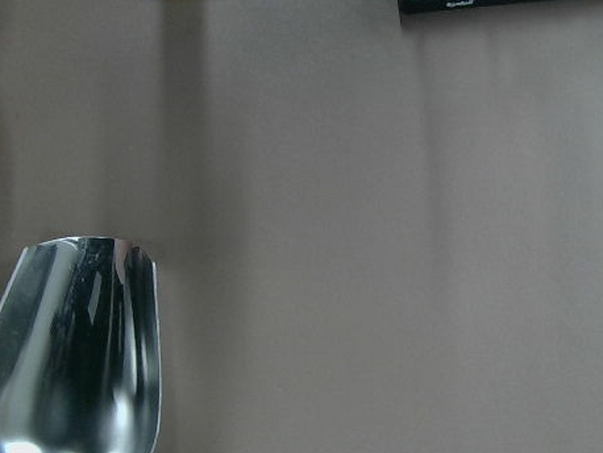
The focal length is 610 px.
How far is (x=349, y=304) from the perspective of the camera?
0.344 m

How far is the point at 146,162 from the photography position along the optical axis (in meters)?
0.355

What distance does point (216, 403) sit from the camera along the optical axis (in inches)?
13.30

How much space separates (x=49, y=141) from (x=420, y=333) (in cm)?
23.8

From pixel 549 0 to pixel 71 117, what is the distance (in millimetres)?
289

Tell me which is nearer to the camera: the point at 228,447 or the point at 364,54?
the point at 228,447

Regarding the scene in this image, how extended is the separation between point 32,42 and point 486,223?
0.924 ft

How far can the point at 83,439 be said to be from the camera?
0.953ft

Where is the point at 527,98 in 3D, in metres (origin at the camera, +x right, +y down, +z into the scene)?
(0.133, -0.076, 0.358)

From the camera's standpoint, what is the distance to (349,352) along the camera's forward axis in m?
0.340

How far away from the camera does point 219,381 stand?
33.9cm

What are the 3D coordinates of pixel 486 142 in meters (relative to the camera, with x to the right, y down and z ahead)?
(0.108, -0.049, 0.355)

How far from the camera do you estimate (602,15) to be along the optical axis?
1.194ft

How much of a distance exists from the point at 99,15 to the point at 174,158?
3.74 inches

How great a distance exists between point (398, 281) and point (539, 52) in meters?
0.161

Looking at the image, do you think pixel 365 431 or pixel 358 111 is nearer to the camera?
pixel 365 431

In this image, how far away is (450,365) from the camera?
339mm

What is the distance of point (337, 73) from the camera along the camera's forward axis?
1.183ft

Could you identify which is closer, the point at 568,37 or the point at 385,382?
the point at 385,382

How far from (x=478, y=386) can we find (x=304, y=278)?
0.382ft

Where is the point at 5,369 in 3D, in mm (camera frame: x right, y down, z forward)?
(-143, 69, 298)
